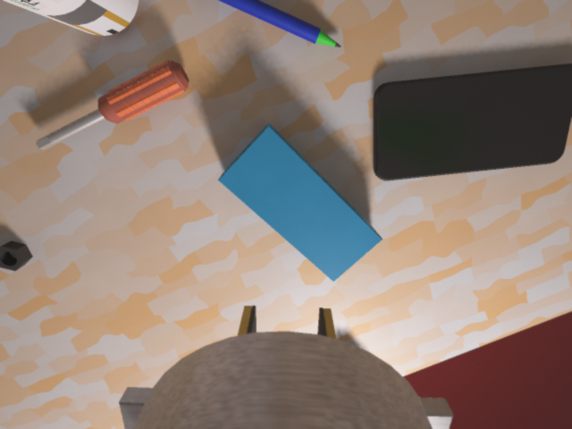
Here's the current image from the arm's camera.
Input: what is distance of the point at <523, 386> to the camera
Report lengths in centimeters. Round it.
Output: 118 centimeters
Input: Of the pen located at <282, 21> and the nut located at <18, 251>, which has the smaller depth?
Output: The pen
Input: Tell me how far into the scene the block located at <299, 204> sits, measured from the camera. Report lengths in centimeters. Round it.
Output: 21 centimeters
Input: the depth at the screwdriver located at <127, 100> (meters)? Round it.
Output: 0.19 meters
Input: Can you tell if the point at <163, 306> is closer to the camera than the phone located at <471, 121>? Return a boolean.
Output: False
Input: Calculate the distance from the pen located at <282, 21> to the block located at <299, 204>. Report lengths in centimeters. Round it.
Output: 12 centimeters
